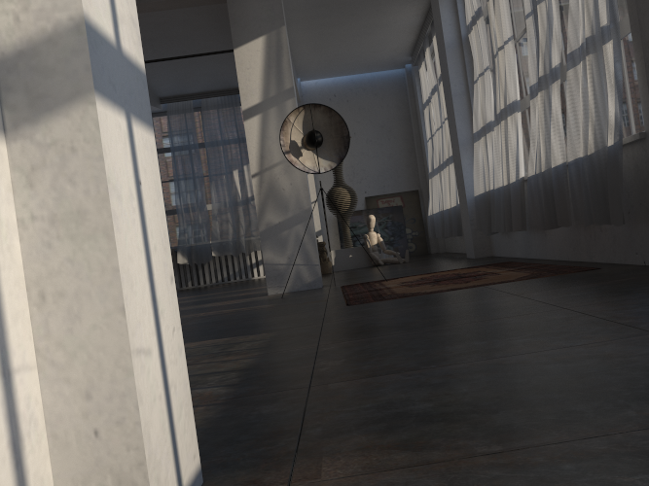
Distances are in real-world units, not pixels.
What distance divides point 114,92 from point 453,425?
97 centimetres

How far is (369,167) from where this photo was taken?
18296mm

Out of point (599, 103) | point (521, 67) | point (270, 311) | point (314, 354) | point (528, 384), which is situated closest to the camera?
point (528, 384)

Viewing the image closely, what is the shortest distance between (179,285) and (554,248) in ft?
37.0

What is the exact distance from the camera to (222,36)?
13769 millimetres

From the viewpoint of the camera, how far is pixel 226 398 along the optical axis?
2692mm

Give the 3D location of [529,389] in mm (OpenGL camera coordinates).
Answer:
(503, -359, -2082)

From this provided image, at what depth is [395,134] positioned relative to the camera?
18292 millimetres

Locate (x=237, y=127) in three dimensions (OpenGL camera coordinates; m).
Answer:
(-1.79, 2.39, -18.07)

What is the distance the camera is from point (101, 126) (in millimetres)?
1302

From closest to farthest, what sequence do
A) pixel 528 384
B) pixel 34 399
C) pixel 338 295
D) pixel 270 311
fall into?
pixel 34 399 → pixel 528 384 → pixel 270 311 → pixel 338 295

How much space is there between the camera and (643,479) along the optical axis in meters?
1.26

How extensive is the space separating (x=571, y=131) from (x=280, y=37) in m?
4.14

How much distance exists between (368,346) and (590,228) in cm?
389

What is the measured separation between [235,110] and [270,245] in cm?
921

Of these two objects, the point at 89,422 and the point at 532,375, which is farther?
the point at 532,375

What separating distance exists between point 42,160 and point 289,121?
7668 millimetres

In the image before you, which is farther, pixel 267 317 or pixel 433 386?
pixel 267 317

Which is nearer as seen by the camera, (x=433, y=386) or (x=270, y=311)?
(x=433, y=386)

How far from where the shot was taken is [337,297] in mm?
7079

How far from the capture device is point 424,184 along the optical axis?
58.7 ft

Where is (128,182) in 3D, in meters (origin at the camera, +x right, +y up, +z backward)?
(-0.31, 0.10, -1.42)

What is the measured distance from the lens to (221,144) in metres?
18.2
